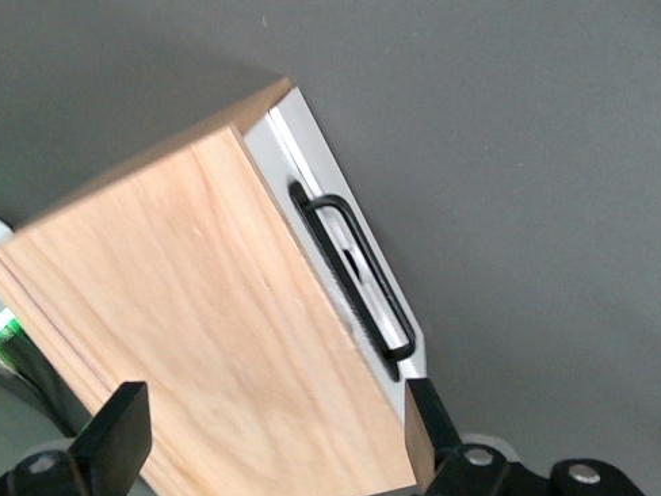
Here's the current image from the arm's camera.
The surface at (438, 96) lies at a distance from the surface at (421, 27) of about 6.9 cm.
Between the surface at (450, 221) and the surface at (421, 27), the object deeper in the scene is the surface at (450, 221).
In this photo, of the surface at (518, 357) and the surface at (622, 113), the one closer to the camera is the surface at (622, 113).
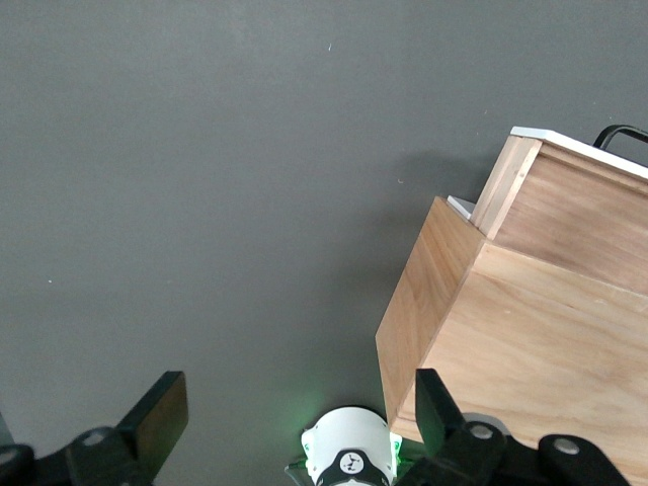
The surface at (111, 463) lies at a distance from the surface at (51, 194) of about 63.8 cm.
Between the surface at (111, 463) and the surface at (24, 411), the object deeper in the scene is the surface at (24, 411).
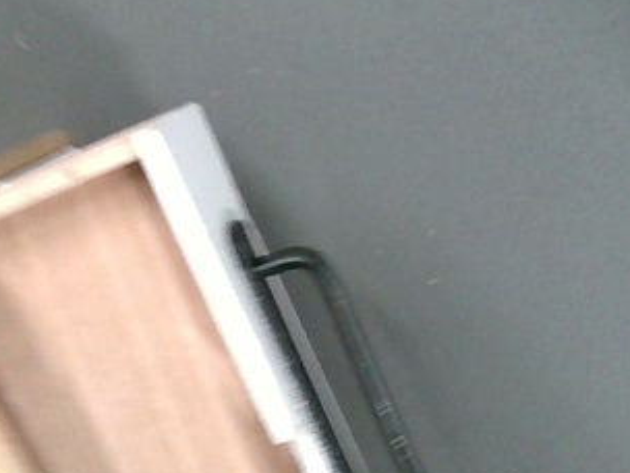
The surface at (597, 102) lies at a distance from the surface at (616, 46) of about 3.3 cm.
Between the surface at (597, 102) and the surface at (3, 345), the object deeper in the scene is the surface at (597, 102).
